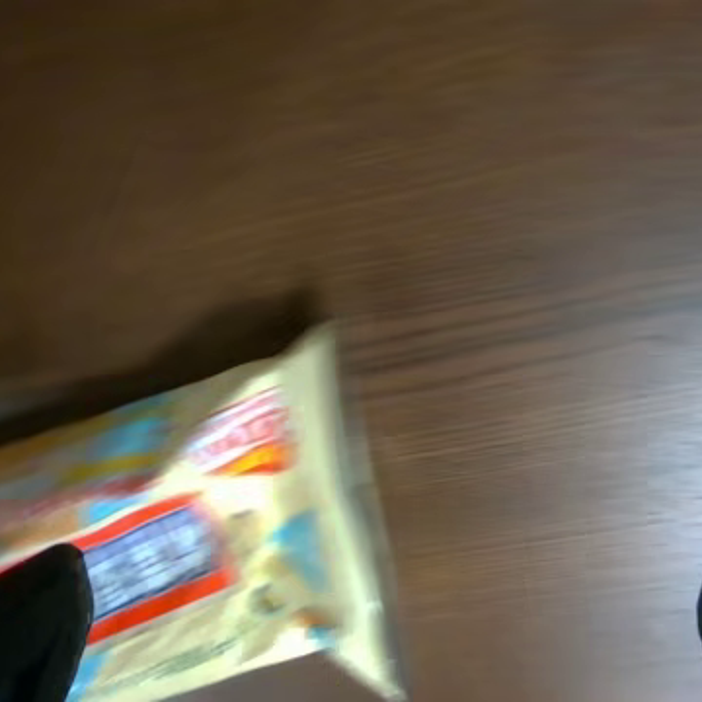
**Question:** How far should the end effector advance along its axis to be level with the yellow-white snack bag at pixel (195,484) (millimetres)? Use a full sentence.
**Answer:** The forward offset of the yellow-white snack bag at pixel (195,484) from the gripper's fingertips along the gripper's pointing direction is 103mm.

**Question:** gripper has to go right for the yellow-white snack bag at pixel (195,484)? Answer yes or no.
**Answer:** no

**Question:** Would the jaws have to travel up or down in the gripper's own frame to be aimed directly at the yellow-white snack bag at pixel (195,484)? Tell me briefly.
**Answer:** It's down in the gripper's frame.

